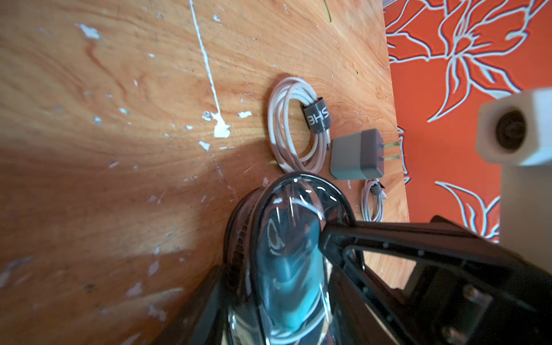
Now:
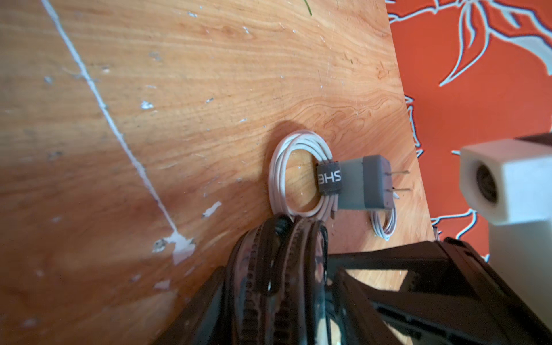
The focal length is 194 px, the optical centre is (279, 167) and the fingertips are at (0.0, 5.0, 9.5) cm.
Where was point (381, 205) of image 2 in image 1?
[374, 166]
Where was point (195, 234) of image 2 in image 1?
[231, 124]
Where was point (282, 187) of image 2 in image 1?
[286, 129]
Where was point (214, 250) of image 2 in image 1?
[241, 144]
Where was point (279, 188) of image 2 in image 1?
[283, 128]
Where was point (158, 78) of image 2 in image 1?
[225, 5]
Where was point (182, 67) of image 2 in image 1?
[241, 7]
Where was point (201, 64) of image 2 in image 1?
[253, 12]
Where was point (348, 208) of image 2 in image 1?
[343, 174]
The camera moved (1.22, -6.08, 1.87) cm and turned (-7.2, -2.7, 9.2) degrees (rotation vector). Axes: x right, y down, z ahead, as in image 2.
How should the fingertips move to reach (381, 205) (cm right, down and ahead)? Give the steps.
Same point in image 1: (374, 166)
Lens distortion: small
Without the rotation = (374, 166) rotated by (7.2, 2.7, -9.2) degrees = (384, 125)
Shift in y = 125 - 205 = -80 px
Pixels from centre = 125 - 167 = -42 px
Depth = (focal length * move down - pixels from centre * move ahead) / shift = (194 * (-6.08) - (-42) * 1.87) / (-80) = (-1179.52 - (-78.54)) / (-80) = -1100.98 / (-80) = 13.8 cm
Right of the camera = (x - centre x) * depth / focal length = (381 - 279) * 13.8 / 194 = 7.3 cm
Down from the camera = (y - centre y) * depth / focal length = (205 - 167) * 13.8 / 194 = 2.7 cm
Offset = (right, down, depth) - fingertips = (7.3, 2.7, 13.8) - (0.0, 5.0, 9.5) = (7.3, -2.3, 4.3) cm
Would closing now pinch that exact spot? no
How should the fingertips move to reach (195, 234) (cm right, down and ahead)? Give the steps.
Same point in image 1: (231, 124)
Lens distortion: small
Without the rotation = (231, 124) rotated by (7.2, 2.7, -9.2) degrees = (231, 106)
Shift in y = 106 - 234 = -128 px
Pixels from centre = 106 - 167 = -61 px
Depth = (focal length * move down - pixels from centre * move ahead) / shift = (194 * (-6.08) - (-61) * 1.87) / (-128) = (-1179.52 - (-114.07)) / (-128) = -1065.45 / (-128) = 8.3 cm
Right of the camera ~ -3.6 cm
Down from the camera ~ 2.7 cm
Offset = (right, down, depth) - fingertips = (-3.6, 2.7, 8.3) - (0.0, 5.0, 9.5) = (-3.6, -2.3, -1.2) cm
Would closing now pinch that exact spot? no
